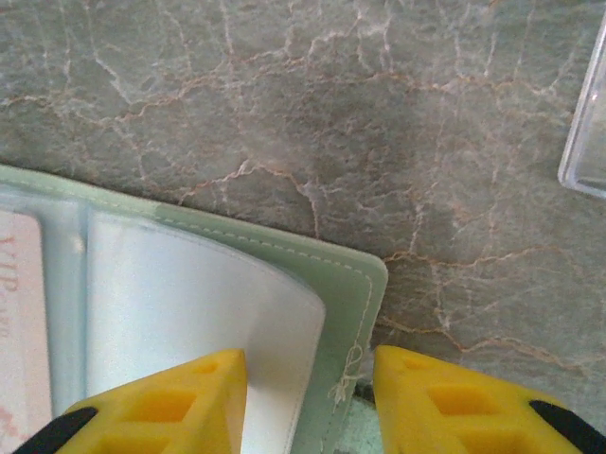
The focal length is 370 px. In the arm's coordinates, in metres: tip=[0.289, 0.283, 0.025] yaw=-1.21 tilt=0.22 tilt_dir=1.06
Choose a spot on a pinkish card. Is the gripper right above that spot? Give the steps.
Pinkish card: at (19, 323)
Where the gripper would land: (309, 358)
Offset right in the image ~ -0.079 m
Offset up in the image ~ 0.006 m
Image right, in the arm's axes = (cos(yaw), sin(yaw)) = (cos(-1.21), sin(-1.21)) = (0.353, -0.936)
Image up, in the arm's axes = (-sin(yaw), cos(yaw)) = (0.936, 0.353)
Move = offset right * image right + offset up * image up = -0.079 * (0.353, -0.936) + 0.006 * (0.936, 0.353) = (-0.022, 0.076) m
Target = tip + move = (0.289, 0.283) + (-0.022, 0.076) = (0.267, 0.359) m
Length of the move = sqrt((-0.022)**2 + 0.076**2) = 0.079 m
Lined up (within 0.02 m)? 0.079 >= 0.02, so no
